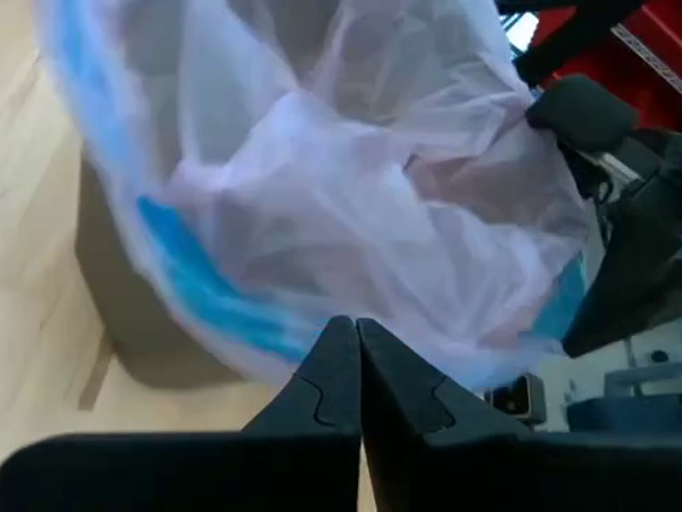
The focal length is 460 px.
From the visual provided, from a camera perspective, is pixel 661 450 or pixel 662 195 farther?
pixel 662 195

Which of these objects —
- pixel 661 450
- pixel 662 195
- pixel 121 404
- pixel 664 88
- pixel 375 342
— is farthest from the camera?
pixel 664 88

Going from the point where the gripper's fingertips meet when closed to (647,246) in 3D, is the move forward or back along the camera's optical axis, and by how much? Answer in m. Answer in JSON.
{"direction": "forward", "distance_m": 0.103}

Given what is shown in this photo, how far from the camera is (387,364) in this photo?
3.13 inches

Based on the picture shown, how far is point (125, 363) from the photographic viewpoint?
0.304 metres

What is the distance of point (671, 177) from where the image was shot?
21.2 cm

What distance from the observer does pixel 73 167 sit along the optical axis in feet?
1.096

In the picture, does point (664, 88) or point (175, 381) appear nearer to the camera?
point (175, 381)

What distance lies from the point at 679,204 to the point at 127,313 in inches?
12.81

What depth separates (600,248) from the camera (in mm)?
221

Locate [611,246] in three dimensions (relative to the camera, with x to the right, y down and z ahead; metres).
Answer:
(0.125, -0.004, 0.218)

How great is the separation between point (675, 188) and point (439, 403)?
203 millimetres

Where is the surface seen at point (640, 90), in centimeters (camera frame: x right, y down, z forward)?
(115.7, -64.2, 184.1)

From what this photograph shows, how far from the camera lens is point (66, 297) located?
0.298 m

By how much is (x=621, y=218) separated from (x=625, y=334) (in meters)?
0.058

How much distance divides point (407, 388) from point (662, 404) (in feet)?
4.337

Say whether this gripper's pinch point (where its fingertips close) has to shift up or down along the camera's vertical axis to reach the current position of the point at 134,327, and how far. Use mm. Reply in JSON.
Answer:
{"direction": "down", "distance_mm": 31}

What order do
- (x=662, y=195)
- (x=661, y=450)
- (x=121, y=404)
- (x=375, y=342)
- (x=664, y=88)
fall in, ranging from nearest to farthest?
(x=661, y=450)
(x=375, y=342)
(x=662, y=195)
(x=121, y=404)
(x=664, y=88)

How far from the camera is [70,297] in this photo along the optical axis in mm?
299

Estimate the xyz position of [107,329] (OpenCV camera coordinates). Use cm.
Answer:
(-16.0, 5.0, 30.5)

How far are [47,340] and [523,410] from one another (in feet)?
1.363

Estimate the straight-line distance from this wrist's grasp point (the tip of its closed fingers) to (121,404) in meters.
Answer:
0.248

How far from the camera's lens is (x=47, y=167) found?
323 millimetres

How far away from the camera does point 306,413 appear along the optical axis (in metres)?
0.062

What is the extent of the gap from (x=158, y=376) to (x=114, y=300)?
6.2cm

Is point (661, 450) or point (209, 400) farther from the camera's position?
point (209, 400)

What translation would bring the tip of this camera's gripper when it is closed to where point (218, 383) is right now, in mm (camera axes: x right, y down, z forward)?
(-96, 74, 227)
